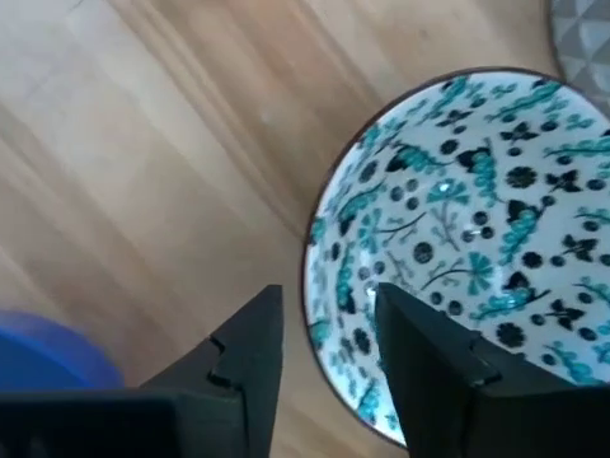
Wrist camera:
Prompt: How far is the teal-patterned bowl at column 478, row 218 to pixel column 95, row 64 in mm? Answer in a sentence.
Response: distance from the teal-patterned bowl at column 478, row 218 to pixel column 95, row 64 is roughly 162 millimeters

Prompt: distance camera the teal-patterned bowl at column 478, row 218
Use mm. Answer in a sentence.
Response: From the viewpoint of this photo, the teal-patterned bowl at column 478, row 218 is 175 millimeters away.

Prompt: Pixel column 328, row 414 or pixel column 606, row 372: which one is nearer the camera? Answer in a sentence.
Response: Checking pixel column 328, row 414 against pixel column 606, row 372, the one with less depth is pixel column 606, row 372.

